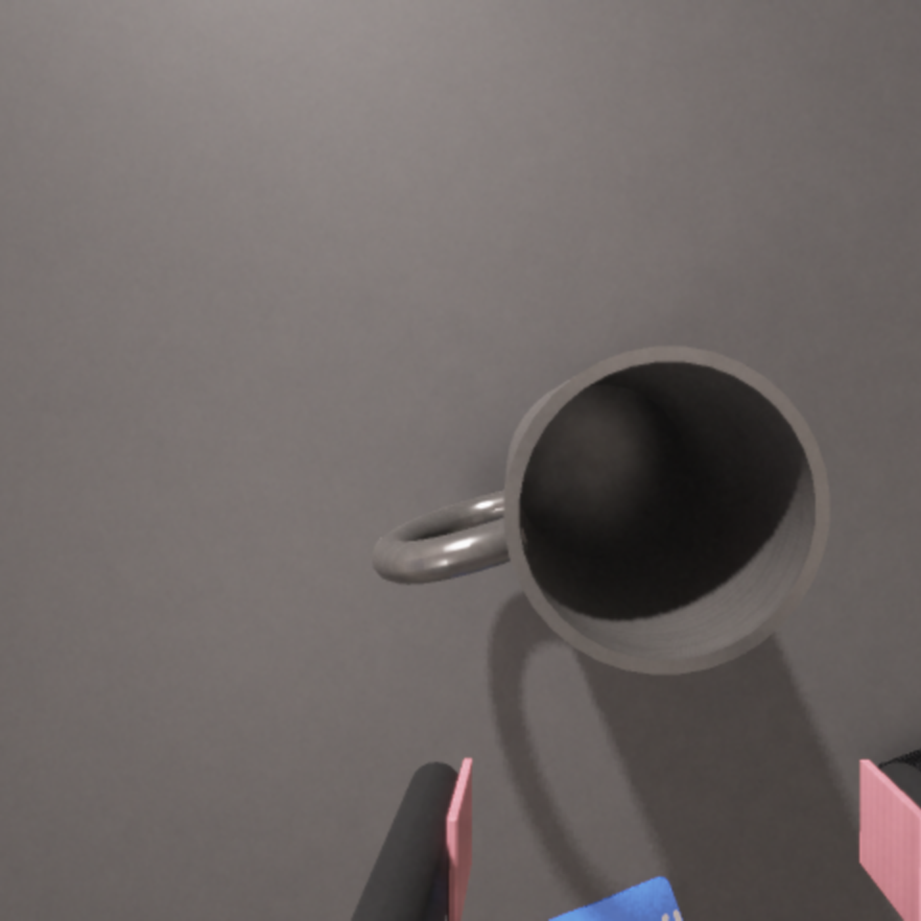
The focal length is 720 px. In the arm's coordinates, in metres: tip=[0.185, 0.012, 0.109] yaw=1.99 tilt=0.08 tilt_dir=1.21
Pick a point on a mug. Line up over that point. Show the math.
Mug: pixel (645, 513)
Where the gripper would land: (599, 643)
Error right in the image: about 0.014 m
Error up in the image: about 0.047 m
Image right, in the arm's axes = (cos(yaw), sin(yaw)) = (cos(1.99), sin(1.99)) = (-0.407, 0.913)
Image up, in the arm's axes = (-sin(yaw), cos(yaw)) = (-0.913, -0.407)
Move = error right * image right + error up * image up = 0.014 * (-0.407, 0.913) + 0.047 * (-0.913, -0.407) = (-0.049, -0.006) m
New position = tip + move = (0.185, 0.012) + (-0.049, -0.006) = (0.136, 0.006) m
Length of the move = sqrt((-0.049)^2 + (-0.006)^2) = 0.049 m
Lined up before the move (within 0.02 m)? 0.049 >= 0.02, so no
